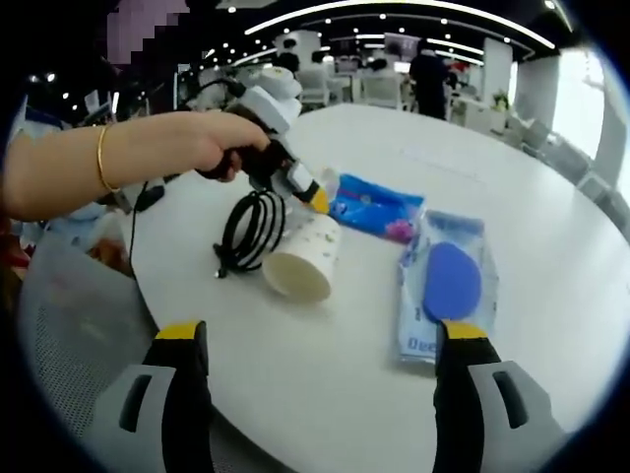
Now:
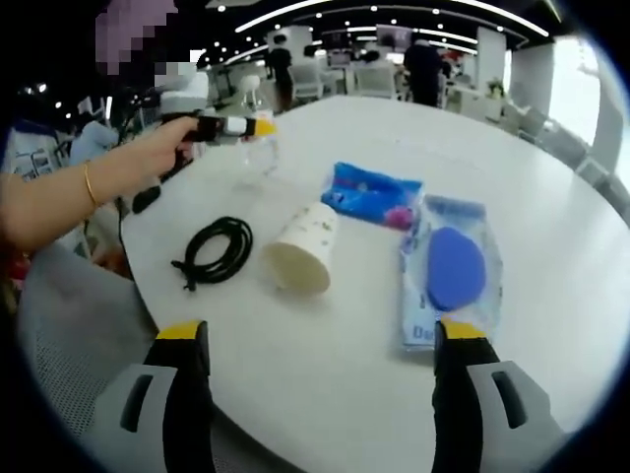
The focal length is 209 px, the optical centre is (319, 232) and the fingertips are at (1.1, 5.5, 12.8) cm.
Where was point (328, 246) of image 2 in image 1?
[330, 258]
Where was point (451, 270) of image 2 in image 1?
[447, 284]
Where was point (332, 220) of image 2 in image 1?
[334, 231]
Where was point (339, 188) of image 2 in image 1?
[342, 199]
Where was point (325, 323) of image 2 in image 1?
[324, 331]
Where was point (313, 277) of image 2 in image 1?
[314, 286]
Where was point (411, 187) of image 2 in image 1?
[414, 202]
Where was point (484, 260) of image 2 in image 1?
[481, 275]
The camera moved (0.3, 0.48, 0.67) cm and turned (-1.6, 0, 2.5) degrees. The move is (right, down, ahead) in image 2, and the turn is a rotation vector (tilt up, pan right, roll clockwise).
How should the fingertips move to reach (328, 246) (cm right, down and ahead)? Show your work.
Match in image 1: (330, 258)
Lens distortion: small
Without the rotation = (330, 258) rotated by (1.6, 0, -2.5) degrees = (331, 252)
Disparity in y = 252 - 246 = 6 px, too small to triangulate
Depth ≈ 18.8 cm
Right of the camera = (x - centre x) * depth / focal length = (328 - 319) * 18.8 / 209 = 0.8 cm
Down from the camera = (y - centre y) * depth / focal length = (246 - 232) * 18.8 / 209 = 1.3 cm
From the fingertips = (right, down, depth) - fingertips = (0.8, 1.3, 18.8) - (1.1, 5.5, 12.8) = (-0.3, -4.2, 6.0) cm
Would the fingertips close on that exact spot? no
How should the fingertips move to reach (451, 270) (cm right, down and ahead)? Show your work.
Match in image 1: (447, 284)
Lens distortion: too large to triangulate
Depth ≈ 18.8 cm
Right of the camera ≈ 14.0 cm
Down from the camera ≈ 4.1 cm
From the fingertips = (right, down, depth) - fingertips = (14.0, 4.1, 18.8) - (1.1, 5.5, 12.8) = (12.9, -1.4, 6.0) cm
Would the fingertips close on that exact spot? no
